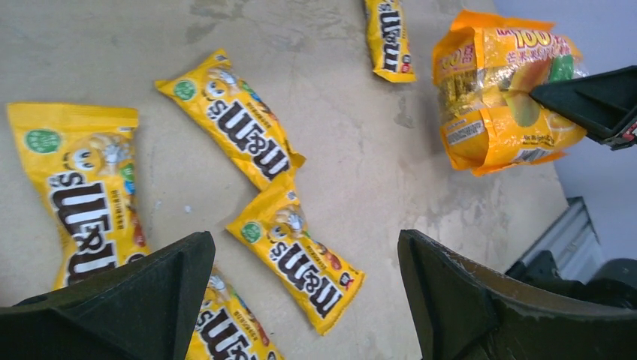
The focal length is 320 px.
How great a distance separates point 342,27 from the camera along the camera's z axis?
0.367 m

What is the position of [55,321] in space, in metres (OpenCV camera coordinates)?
(-0.052, 0.027, 0.062)

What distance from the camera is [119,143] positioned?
8.33 inches

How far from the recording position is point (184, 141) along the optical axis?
25.2 cm

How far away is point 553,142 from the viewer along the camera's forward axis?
1.058ft

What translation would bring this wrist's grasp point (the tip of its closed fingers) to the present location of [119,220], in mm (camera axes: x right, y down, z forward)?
(-118, -2, 48)

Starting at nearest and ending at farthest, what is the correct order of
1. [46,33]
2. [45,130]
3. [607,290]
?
[45,130]
[46,33]
[607,290]

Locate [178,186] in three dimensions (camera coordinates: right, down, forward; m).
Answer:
(-0.110, 0.002, 0.243)

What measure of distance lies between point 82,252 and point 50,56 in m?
0.137

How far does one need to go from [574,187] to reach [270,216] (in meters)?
0.643

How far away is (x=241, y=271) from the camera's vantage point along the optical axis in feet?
0.841

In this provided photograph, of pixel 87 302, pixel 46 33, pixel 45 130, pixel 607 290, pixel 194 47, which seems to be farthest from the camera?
pixel 607 290

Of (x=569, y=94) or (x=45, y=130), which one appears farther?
(x=569, y=94)

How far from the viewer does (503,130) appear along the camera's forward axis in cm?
31.6

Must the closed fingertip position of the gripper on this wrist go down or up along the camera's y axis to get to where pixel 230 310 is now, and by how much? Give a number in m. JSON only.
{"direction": "down", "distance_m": 0.065}

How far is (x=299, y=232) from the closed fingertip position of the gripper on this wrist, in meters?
0.111

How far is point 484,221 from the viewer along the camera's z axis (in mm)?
445

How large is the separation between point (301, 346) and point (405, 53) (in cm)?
33.3

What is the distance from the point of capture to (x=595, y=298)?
355mm

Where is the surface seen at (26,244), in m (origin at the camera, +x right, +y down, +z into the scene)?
(-0.178, 0.037, 0.192)

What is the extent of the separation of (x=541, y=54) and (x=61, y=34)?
408 millimetres

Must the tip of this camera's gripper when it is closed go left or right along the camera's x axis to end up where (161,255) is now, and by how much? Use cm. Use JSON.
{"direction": "left", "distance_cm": 4.7}

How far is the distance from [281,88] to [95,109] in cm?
15.4

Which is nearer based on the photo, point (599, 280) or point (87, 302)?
point (87, 302)

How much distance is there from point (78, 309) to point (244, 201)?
202mm

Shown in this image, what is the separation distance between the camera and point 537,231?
0.518 metres
